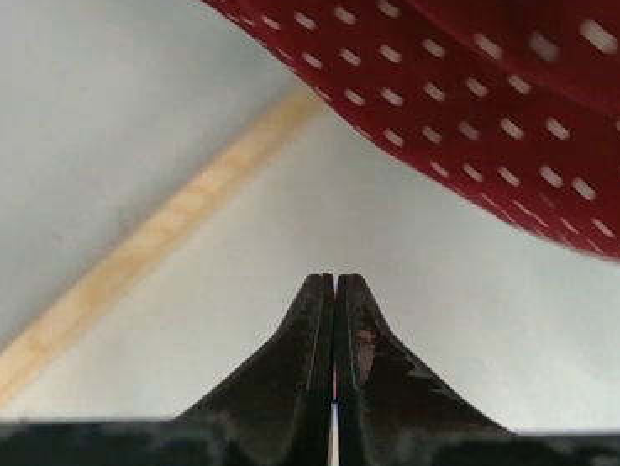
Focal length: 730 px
How far away does the slat at (126, 263) sit from the point where this was shot? Use inches. Leave out the unit.
Answer:
14.7
Between pixel (395, 423) and pixel (148, 39), which is nearer the lens?
Answer:
pixel (395, 423)
How far back from the lens is pixel (251, 58)? Use inches. Leave out the unit.
Answer:
15.5
Compute the depth of pixel (363, 164) in camera coordinates. Use inches. Leave out the unit.
Answer:
15.2
Does pixel (328, 333) lie farther from the camera than pixel (267, 315)?
Answer:
no
Does pixel (241, 148) fall at a range of less than 6 inches from the camera?
Answer:
no
If I drew a straight line from the slat at (126, 263) to pixel (363, 164), how long would it be? Use inches. Leave out the unit.
Answer:
5.2
